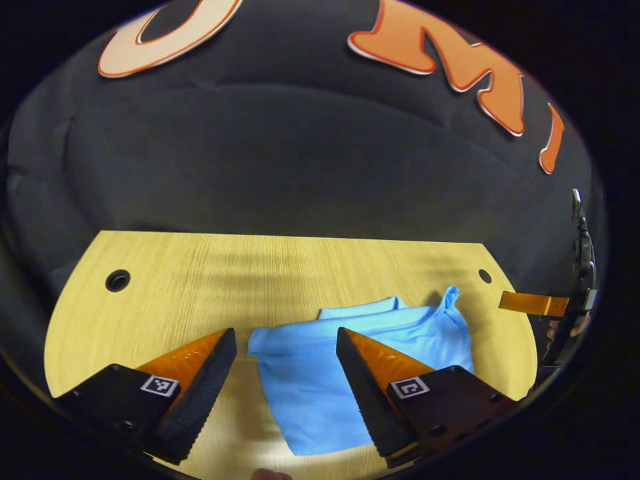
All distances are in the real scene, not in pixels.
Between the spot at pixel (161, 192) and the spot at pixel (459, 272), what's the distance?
Straight line: 26.3 inches.

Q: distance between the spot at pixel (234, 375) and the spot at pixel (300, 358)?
Straight line: 3.5 inches.

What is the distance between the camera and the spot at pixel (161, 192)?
Estimated at 10.9 inches.

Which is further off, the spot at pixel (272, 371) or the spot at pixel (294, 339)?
The spot at pixel (294, 339) is the more distant one.

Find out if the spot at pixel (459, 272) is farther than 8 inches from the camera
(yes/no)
yes

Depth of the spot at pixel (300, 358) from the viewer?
Estimated at 9.3 inches.

